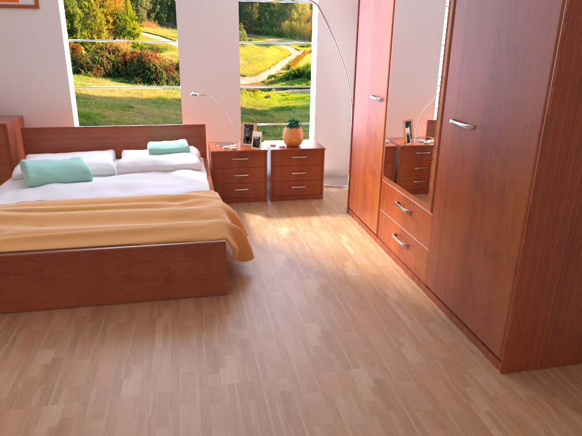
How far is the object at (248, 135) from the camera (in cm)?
400.7
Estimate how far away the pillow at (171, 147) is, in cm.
398.6
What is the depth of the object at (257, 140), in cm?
392.8
